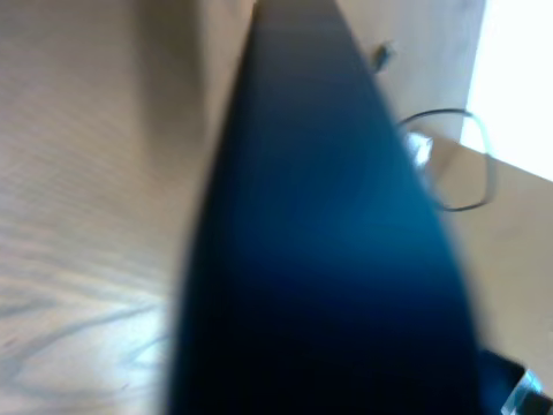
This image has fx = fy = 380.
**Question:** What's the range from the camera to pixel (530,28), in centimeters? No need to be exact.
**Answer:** 52 cm.

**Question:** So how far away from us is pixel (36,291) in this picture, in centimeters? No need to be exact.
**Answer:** 19 cm.

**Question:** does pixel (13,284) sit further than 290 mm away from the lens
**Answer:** No.

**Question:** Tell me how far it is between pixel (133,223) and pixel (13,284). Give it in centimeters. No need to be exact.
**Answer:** 6 cm.

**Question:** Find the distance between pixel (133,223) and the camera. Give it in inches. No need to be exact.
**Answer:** 8 in.

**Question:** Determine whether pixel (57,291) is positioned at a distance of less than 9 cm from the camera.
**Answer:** No.

